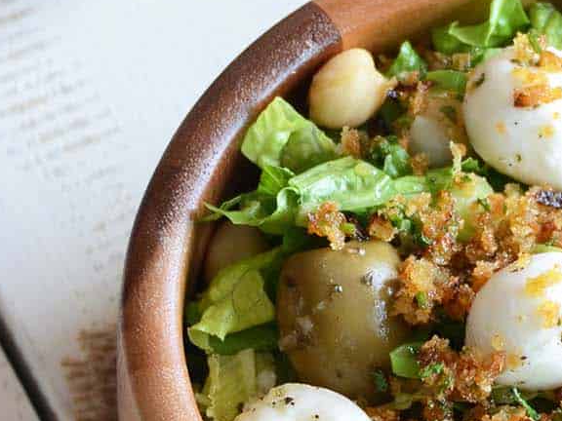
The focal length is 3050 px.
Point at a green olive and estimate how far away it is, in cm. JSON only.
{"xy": [341, 316], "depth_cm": 49.8}
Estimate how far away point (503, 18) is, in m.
0.534
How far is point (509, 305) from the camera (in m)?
0.490
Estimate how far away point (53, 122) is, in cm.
59.0
